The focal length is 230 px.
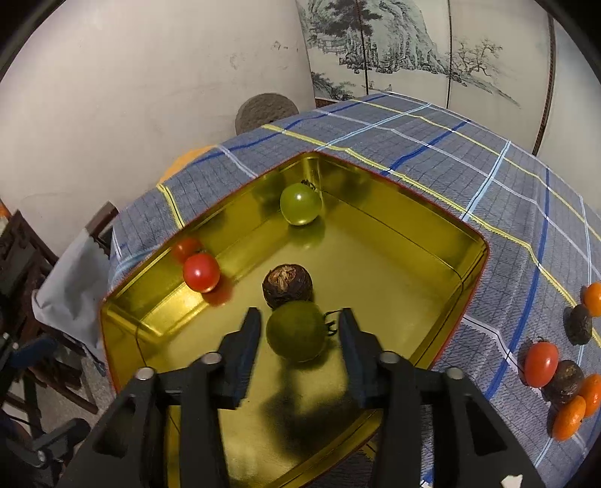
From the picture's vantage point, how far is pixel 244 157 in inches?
12.17

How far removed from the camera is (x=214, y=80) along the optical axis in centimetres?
105.8

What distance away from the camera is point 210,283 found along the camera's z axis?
16.8 cm

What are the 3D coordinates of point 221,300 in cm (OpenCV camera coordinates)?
(-6.3, 3.8, 17.5)

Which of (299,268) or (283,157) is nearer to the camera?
(299,268)

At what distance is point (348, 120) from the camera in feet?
1.149

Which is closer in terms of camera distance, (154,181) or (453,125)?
(453,125)

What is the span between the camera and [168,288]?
0.577 ft

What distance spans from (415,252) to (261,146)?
0.273 m

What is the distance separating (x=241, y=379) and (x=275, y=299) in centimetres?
8.0

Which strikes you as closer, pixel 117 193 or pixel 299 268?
pixel 299 268

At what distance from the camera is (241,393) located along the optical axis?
0.066m

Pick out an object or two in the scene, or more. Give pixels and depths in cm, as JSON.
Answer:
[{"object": "dark brown fruit", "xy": [287, 285], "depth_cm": 14.9}, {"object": "dull green fruit", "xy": [297, 330], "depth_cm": 12.1}, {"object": "red tomato", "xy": [202, 272], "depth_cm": 16.4}, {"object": "gold tin", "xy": [443, 259], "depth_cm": 15.8}]

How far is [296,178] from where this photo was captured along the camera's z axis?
0.681 ft

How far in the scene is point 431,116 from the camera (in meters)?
0.346

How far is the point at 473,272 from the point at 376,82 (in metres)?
1.305

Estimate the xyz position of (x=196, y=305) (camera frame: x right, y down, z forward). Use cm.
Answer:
(-8.6, 4.3, 17.5)

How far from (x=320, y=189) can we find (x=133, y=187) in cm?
152.9
